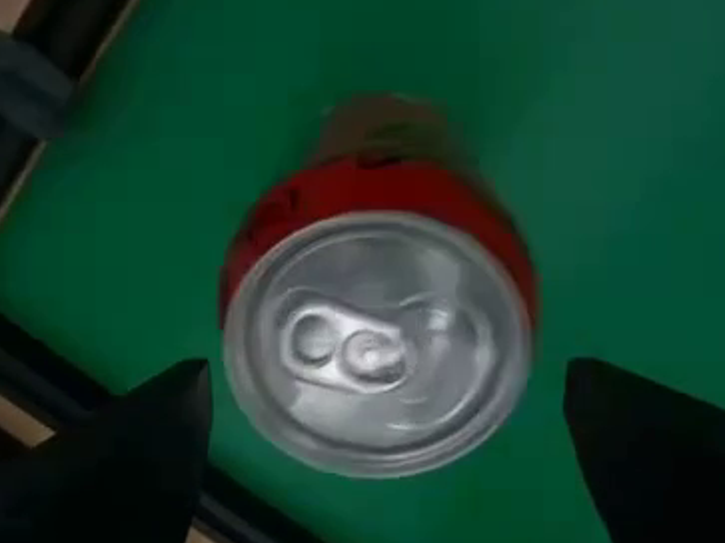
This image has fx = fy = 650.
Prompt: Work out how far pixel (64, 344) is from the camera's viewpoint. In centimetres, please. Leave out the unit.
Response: 26.9

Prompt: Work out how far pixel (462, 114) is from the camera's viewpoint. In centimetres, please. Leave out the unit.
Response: 22.7

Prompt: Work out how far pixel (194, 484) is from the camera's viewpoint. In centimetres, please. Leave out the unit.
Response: 9.6

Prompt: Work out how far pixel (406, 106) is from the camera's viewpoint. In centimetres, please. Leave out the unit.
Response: 20.5

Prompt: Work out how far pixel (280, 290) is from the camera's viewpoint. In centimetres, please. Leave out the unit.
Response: 11.4

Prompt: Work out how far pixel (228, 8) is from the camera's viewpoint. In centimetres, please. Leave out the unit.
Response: 21.7

